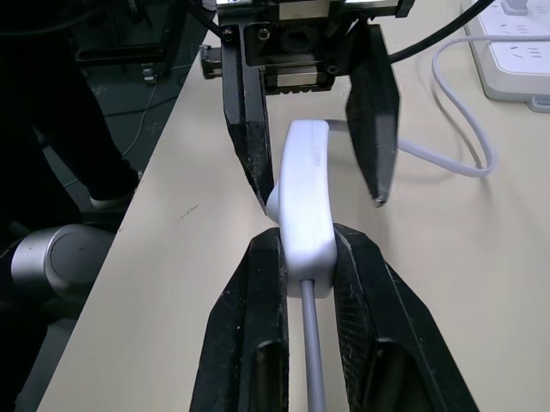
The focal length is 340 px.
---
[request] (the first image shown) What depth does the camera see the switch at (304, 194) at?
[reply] 0.091 metres
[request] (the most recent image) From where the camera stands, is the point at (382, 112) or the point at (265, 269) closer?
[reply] The point at (265, 269)
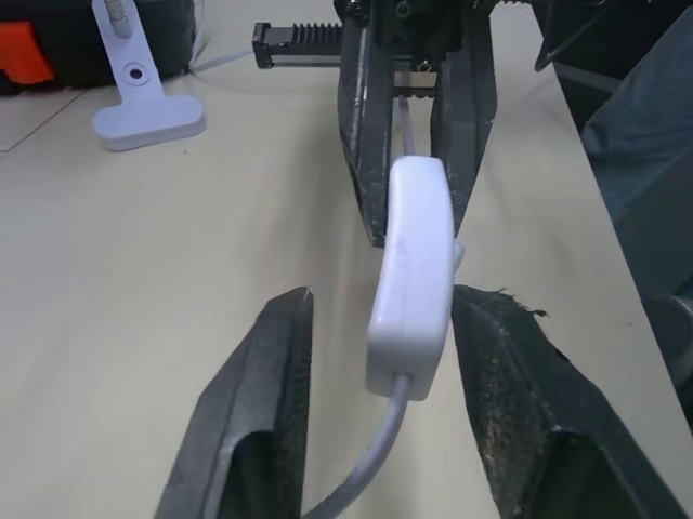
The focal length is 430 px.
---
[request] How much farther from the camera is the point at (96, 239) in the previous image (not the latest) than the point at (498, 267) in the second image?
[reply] 0.147 metres
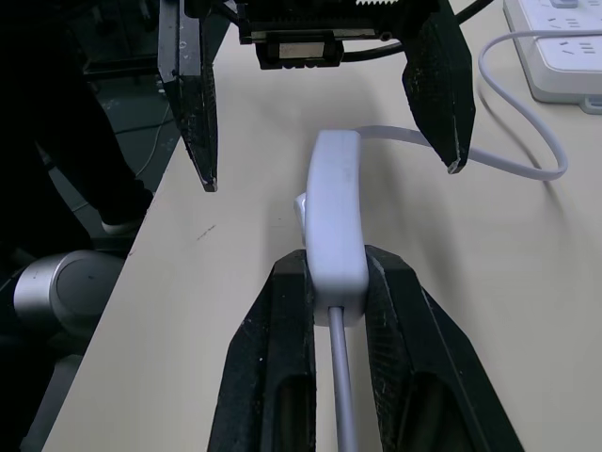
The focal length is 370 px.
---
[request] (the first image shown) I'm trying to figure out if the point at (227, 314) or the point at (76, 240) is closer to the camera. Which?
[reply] The point at (227, 314)
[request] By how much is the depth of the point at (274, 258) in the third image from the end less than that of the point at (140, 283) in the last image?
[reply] 0.129 metres
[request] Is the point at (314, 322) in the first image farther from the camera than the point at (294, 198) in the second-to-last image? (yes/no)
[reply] No
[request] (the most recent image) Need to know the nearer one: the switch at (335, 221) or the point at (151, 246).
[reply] The switch at (335, 221)
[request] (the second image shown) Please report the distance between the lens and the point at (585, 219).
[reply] 0.247 metres
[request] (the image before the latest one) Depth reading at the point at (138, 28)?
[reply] 0.321 metres
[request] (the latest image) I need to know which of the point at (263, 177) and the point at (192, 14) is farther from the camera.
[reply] The point at (263, 177)
